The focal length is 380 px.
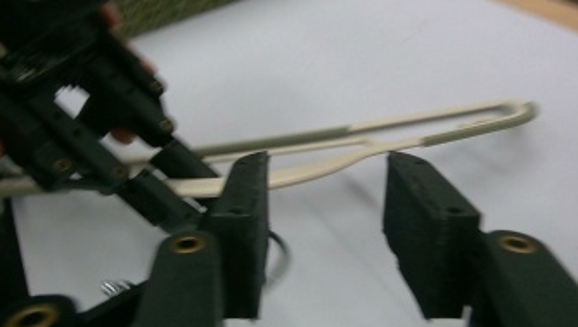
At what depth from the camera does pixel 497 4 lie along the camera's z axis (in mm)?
406

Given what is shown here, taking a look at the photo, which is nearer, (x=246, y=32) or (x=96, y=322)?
(x=96, y=322)

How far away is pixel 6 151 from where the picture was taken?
151mm

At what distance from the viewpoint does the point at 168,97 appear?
13.17 inches

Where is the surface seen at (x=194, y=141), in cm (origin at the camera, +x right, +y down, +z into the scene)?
(-7.3, -1.8, 29.5)

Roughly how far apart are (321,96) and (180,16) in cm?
20.8

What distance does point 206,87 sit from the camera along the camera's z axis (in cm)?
34.1

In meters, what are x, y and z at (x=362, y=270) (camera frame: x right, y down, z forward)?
(0.042, 0.061, 0.214)

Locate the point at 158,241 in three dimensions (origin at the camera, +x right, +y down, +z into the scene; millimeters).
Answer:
(-82, 49, 237)

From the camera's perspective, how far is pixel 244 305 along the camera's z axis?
77 mm

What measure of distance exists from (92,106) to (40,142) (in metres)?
0.048

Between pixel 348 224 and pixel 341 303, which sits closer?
pixel 341 303

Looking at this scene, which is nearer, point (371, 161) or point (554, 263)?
point (554, 263)

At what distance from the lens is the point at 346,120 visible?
0.298 meters

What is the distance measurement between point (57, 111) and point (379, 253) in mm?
178

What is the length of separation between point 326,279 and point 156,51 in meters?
0.298

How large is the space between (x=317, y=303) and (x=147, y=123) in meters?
0.130

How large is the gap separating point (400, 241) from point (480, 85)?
10.85 inches

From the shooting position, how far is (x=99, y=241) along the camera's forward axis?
240 mm

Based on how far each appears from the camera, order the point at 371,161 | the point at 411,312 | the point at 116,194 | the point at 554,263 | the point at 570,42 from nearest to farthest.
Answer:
the point at 554,263 < the point at 116,194 < the point at 411,312 < the point at 371,161 < the point at 570,42

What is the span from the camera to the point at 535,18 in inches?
14.98

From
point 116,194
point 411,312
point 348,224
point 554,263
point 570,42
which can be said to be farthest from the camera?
point 570,42

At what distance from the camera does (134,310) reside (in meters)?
0.068
